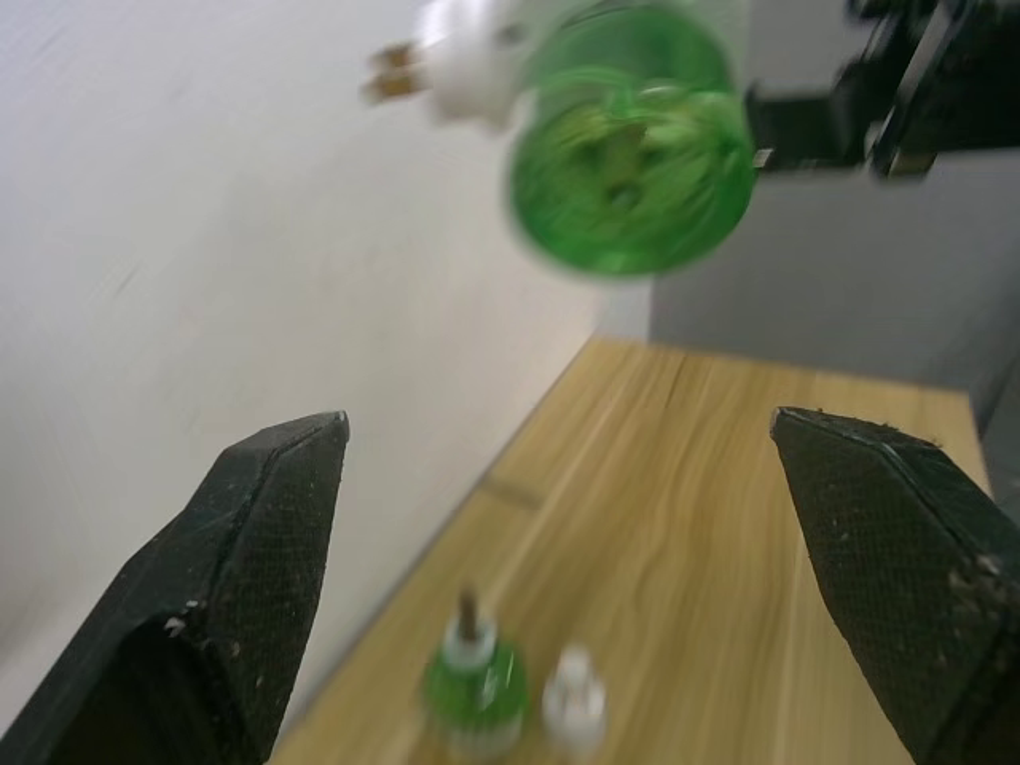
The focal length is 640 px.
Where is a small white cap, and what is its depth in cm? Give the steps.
Pixel: (572, 698)
Edges: (542, 699), (606, 699)
Size in pixels = 606 - 542 = 64 px
Actual size ~ 2.9 cm
Distance = focal length * actual size / size in pixels = 640 * 2.9 / 64 = 29.0 cm
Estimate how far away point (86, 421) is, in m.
0.174
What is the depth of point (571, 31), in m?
0.118
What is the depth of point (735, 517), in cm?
39.8
